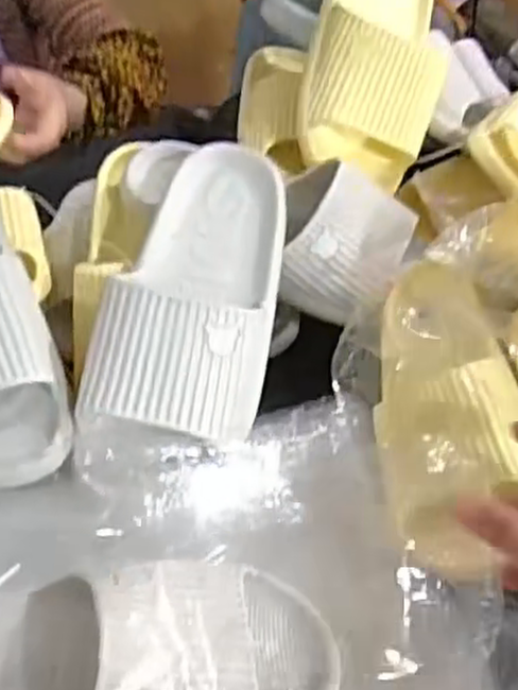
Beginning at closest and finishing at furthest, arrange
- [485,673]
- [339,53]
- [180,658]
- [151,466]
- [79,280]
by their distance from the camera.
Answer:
[180,658] < [485,673] < [151,466] < [79,280] < [339,53]

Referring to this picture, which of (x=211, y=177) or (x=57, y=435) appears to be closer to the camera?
(x=57, y=435)

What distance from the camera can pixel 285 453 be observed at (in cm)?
51.3

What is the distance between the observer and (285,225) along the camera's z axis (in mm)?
590

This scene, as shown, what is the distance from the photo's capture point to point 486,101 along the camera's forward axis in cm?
76.1

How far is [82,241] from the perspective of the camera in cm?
67.4

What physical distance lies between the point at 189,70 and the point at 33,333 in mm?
1954

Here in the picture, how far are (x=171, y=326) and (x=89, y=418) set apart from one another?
0.08 m

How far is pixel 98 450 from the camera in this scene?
509 mm

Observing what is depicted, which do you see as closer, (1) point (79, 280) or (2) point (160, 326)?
(2) point (160, 326)

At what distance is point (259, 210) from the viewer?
0.59 m

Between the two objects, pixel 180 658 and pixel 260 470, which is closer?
pixel 180 658

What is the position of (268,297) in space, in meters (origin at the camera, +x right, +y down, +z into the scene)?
(0.007, -0.032, 0.561)

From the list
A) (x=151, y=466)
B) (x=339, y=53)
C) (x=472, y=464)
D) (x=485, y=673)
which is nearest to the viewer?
(x=485, y=673)

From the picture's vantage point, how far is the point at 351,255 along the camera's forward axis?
0.59 metres

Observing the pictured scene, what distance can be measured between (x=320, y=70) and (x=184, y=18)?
5.783 ft

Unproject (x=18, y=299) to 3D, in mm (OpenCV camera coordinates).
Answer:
(-153, -27, 528)

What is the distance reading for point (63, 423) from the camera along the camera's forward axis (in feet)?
1.68

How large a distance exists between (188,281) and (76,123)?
1.353ft

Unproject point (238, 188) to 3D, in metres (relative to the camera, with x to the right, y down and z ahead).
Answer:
(-0.014, -0.111, 0.592)

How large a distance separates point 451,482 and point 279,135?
1.233 ft

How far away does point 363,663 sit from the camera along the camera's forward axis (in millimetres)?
411

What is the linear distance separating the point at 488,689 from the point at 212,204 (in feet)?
1.23
